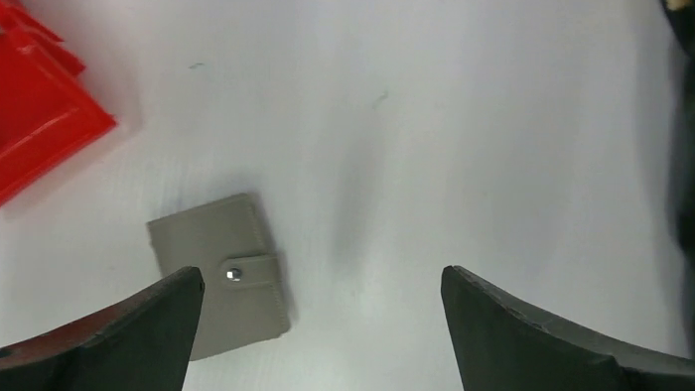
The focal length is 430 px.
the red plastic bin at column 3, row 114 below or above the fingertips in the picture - above
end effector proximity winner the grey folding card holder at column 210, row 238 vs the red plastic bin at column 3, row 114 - the grey folding card holder
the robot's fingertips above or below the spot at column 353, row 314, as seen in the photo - above
